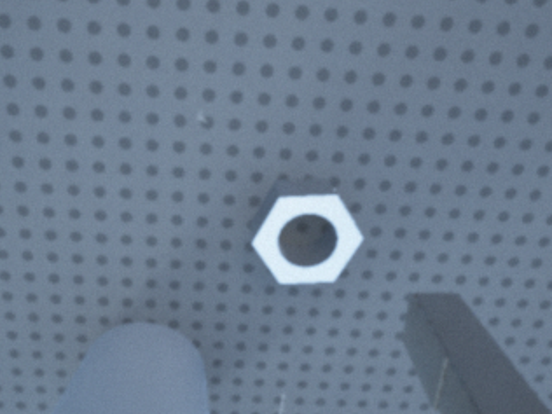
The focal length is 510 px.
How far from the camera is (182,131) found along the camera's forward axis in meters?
0.20

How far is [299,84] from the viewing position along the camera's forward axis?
20.2 cm

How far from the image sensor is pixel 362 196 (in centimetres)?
22.3

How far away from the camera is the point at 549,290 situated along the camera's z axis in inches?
9.90

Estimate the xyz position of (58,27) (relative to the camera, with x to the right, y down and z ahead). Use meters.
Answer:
(-0.082, -0.068, 0.185)

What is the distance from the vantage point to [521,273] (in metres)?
0.25

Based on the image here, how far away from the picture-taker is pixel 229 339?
0.25m

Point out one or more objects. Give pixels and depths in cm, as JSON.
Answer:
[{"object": "nut", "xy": [313, 254], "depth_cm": 22.1}]

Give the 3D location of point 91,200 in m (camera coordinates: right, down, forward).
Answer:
(-0.080, -0.003, 0.213)

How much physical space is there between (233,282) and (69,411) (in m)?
0.09

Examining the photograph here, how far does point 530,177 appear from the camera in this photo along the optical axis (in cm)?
22.7

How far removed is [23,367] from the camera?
244 mm
